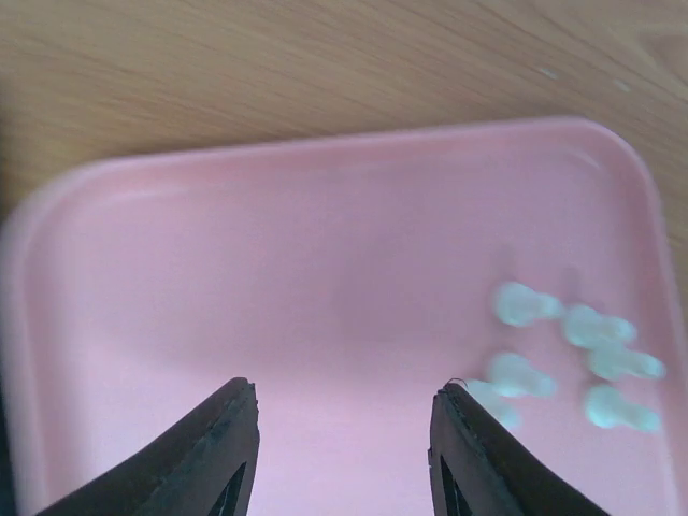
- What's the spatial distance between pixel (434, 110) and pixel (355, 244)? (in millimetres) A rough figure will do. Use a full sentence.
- Measured in 3D, the distance from pixel (434, 110) to pixel (355, 244) is 61 millimetres.
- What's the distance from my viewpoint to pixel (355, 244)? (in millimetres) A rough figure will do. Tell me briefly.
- Pixel (355, 244) sits 147 millimetres from the camera.
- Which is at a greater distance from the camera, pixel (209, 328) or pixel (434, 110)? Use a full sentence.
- Checking pixel (209, 328) against pixel (434, 110), the farther from the camera turns out to be pixel (434, 110).
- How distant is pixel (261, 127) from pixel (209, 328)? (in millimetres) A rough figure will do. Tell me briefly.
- Pixel (209, 328) and pixel (261, 127) are 70 millimetres apart.
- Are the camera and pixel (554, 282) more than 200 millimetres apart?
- no
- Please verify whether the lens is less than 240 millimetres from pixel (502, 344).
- yes
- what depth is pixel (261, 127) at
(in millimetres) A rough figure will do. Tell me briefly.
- By my estimate, pixel (261, 127) is 146 millimetres from the camera.
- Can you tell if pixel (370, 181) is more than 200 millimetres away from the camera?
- no
